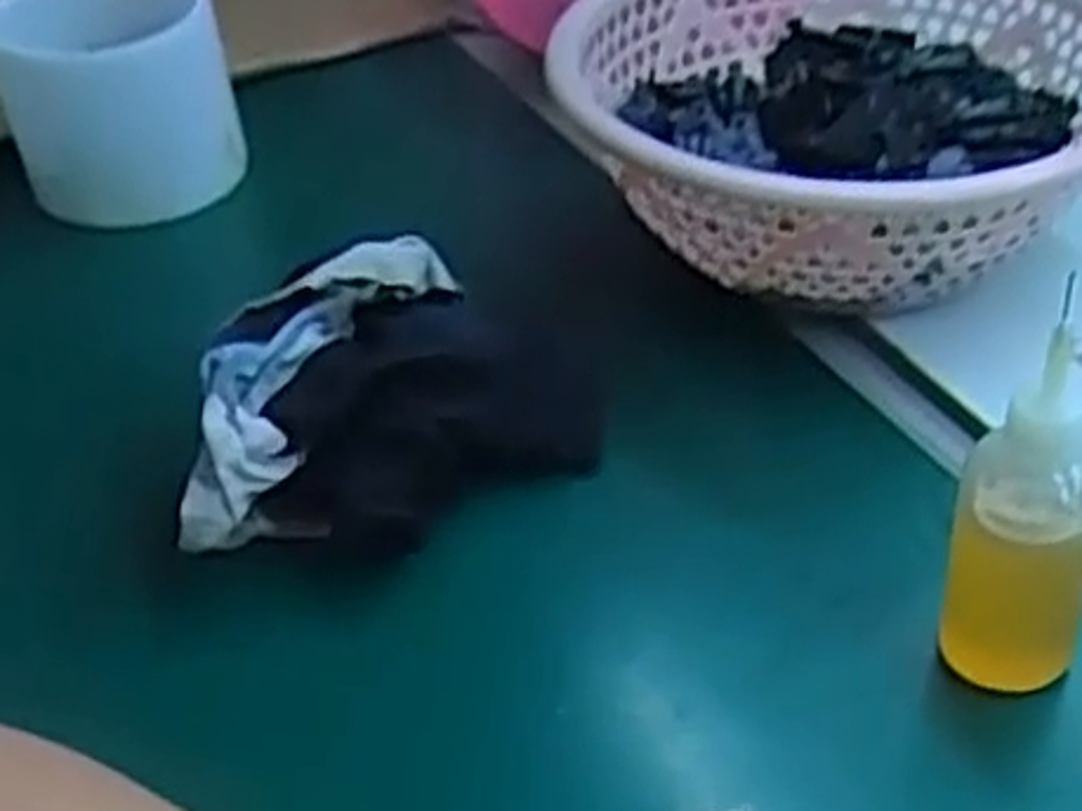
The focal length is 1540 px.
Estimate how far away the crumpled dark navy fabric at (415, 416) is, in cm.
49.0
